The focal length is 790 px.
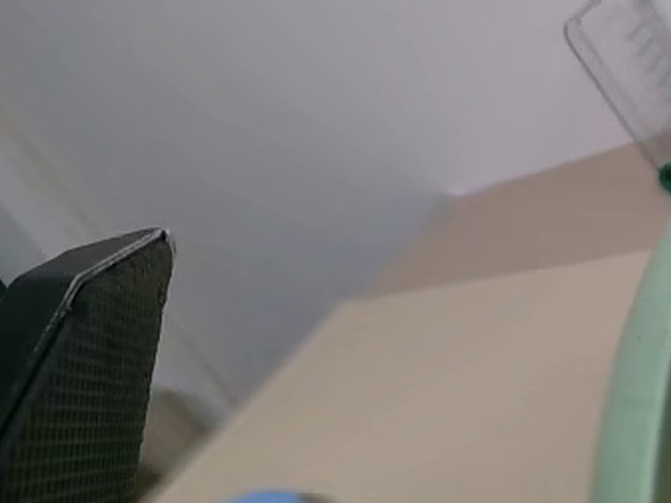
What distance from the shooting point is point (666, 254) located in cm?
9.9

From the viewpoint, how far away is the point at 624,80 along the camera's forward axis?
0.62m

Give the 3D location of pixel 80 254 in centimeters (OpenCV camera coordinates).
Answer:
(-2.7, 0.0, 8.5)

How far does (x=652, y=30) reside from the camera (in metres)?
0.63

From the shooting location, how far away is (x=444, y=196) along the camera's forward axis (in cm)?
93.4

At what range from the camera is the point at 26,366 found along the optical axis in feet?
0.21

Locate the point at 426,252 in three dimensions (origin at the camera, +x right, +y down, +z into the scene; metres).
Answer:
(0.096, 0.001, 0.832)

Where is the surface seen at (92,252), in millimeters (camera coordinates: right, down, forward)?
(-26, 0, 87)

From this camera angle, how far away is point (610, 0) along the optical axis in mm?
615

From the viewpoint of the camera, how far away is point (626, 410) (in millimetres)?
87

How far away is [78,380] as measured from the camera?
7.3 centimetres

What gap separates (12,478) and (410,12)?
2.565 feet

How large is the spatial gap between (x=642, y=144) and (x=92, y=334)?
0.60 metres

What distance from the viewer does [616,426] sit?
3.41 inches

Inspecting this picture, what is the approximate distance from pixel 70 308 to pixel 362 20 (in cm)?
80.8
